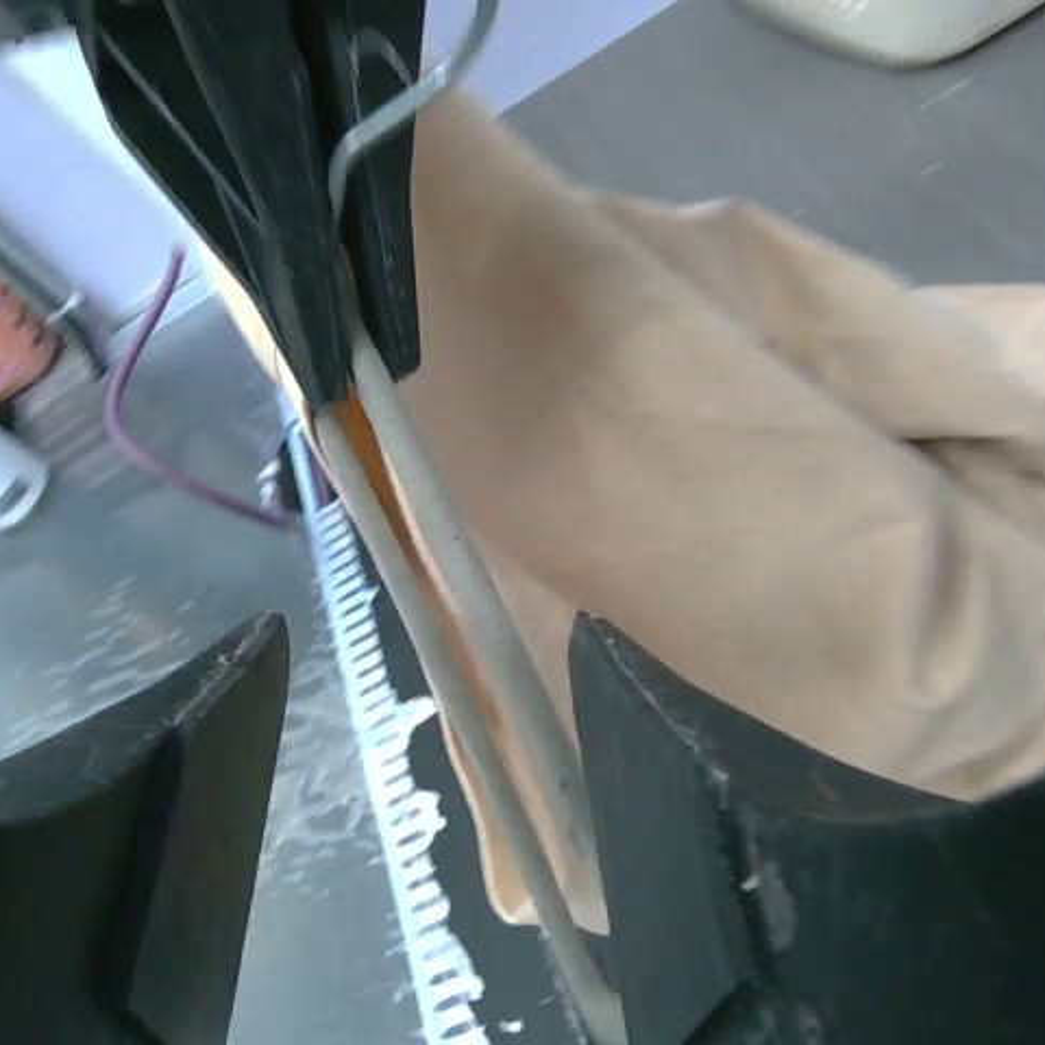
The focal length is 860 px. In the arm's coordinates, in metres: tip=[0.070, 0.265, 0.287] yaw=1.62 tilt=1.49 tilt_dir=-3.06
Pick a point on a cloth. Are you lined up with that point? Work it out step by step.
Cloth: pixel (850, 490)
Where the gripper would land if it went straight down: (720, 910)
Offset right in the image ≈ 0.085 m
Offset up in the image ≈ 0.105 m
Image right, in the arm's axes = (cos(yaw), sin(yaw)) = (cos(1.62), sin(1.62)) = (-0.049, 0.999)
Image up, in the arm's axes = (-sin(yaw), cos(yaw)) = (-0.999, -0.049)
Move = offset right · image right + offset up · image up = 0.085 · (-0.049, 0.999) + 0.105 · (-0.999, -0.049) = (-0.109, 0.080) m
New position = tip + move = (0.070, 0.265) + (-0.109, 0.080) = (-0.039, 0.345) m
Length of the move = √((-0.109)² + 0.080²) = 0.135 m
Lined up (within 0.02 m)? 0.135 ≥ 0.02, so no
